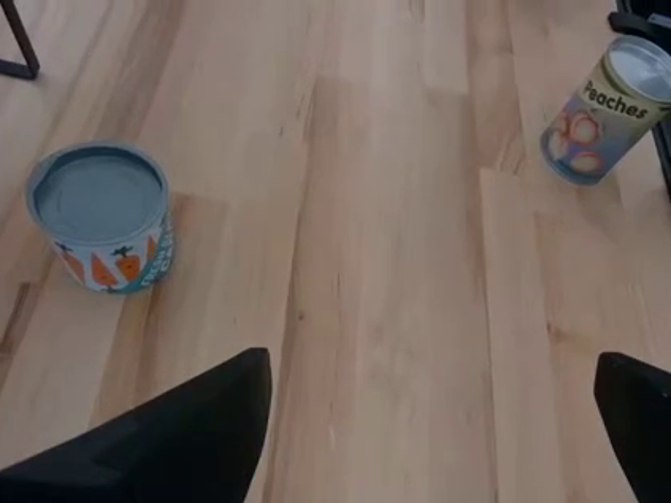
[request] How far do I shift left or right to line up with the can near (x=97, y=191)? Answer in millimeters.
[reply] 167 mm left
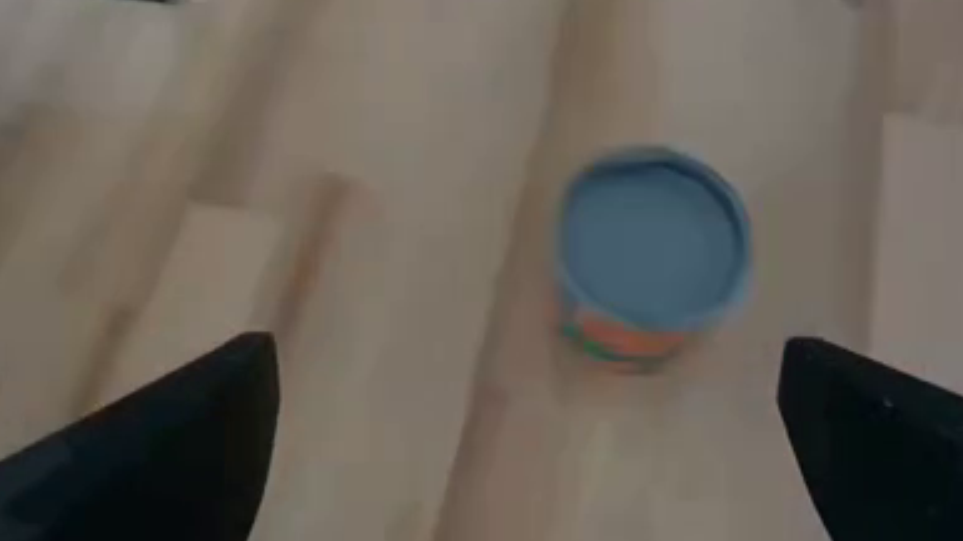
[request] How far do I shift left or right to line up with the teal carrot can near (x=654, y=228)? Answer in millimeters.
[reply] 50 mm right
